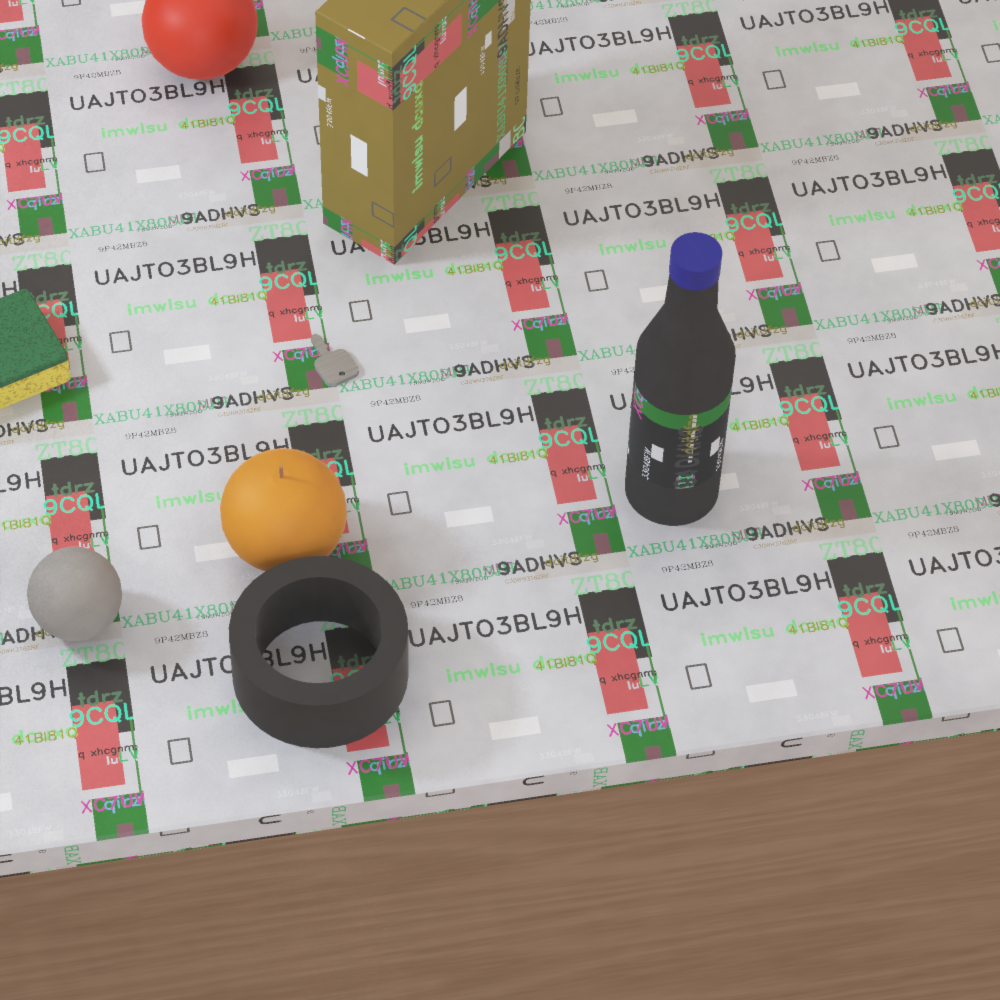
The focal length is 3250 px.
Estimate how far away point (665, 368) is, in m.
1.929
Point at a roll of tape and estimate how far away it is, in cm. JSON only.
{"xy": [317, 601], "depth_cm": 198.0}
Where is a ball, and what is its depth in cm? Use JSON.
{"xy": [74, 593], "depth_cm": 194.4}
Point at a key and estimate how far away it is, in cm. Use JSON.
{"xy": [333, 363], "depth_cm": 211.3}
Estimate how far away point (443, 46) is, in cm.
205.9
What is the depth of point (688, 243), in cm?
188.0
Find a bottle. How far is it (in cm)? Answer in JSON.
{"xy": [681, 392], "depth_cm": 193.5}
